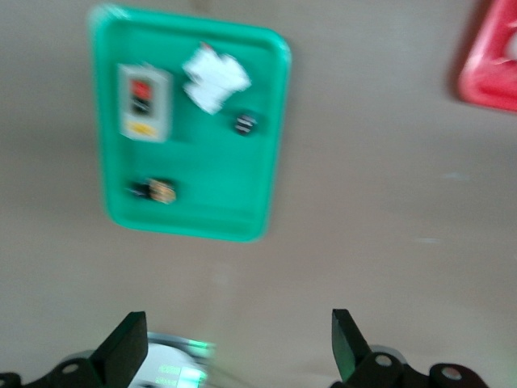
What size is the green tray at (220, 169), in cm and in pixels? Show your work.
Physical size ~ 33.2 cm
Opposite edges: (164, 232), (193, 18)
Size in the image = sqrt((193 - 164)**2 + (232 - 18)**2) = 216 px
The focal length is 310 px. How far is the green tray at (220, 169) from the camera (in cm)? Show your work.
Distance from the camera = focal length * physical size / size in the image = 310 * 33.2 / 216 = 47.6 cm
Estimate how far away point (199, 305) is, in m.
0.647
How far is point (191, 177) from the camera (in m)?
0.524
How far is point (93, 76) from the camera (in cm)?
46.0
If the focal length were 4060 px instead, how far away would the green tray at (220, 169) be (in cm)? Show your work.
Distance from the camera = focal length * physical size / size in the image = 4060 * 33.2 / 216 = 624.0 cm
